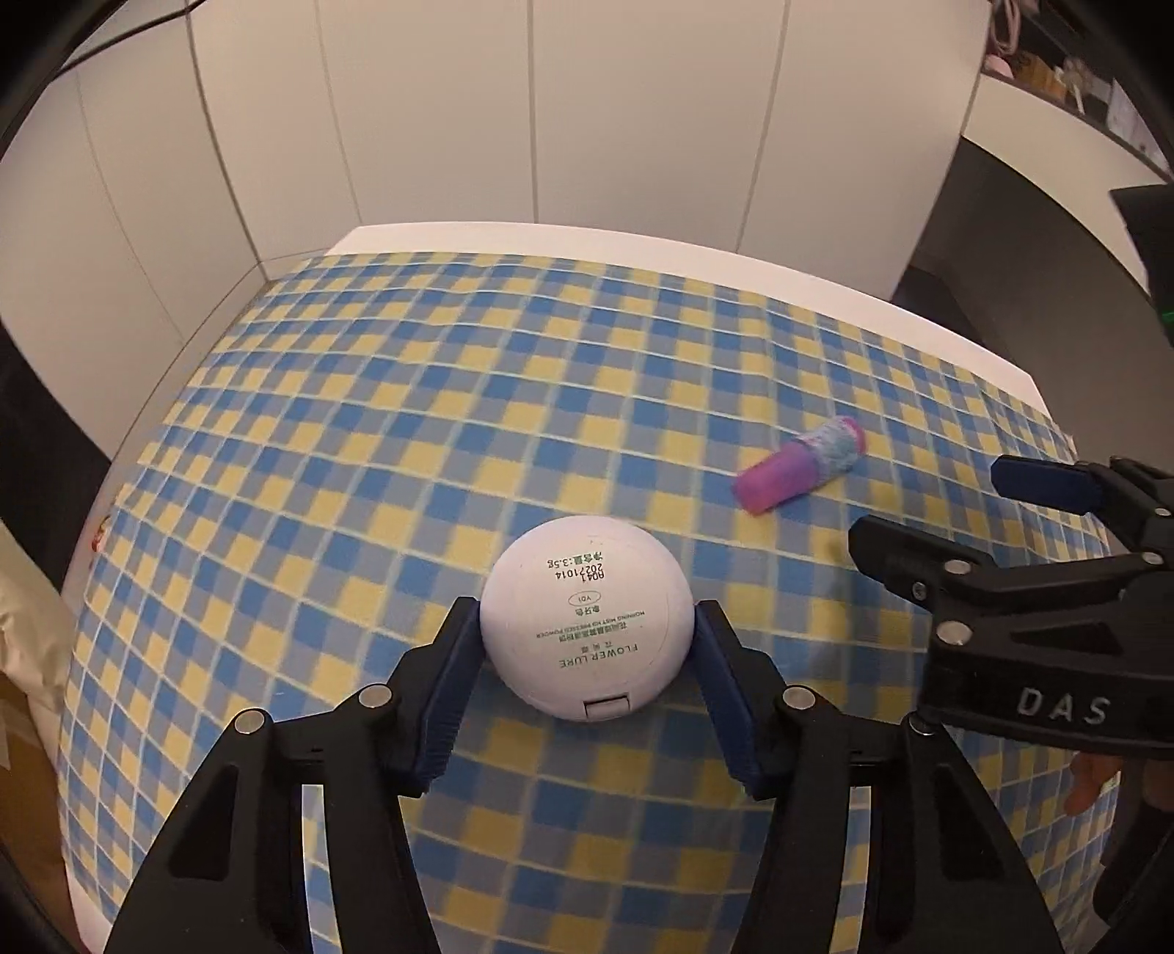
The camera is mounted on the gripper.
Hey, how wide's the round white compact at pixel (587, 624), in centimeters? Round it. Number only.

6

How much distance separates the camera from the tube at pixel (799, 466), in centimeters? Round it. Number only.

14

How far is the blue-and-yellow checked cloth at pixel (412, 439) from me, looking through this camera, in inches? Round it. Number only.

6

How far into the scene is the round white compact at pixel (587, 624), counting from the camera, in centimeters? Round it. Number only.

11

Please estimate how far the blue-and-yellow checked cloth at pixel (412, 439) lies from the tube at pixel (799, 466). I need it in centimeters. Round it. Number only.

14

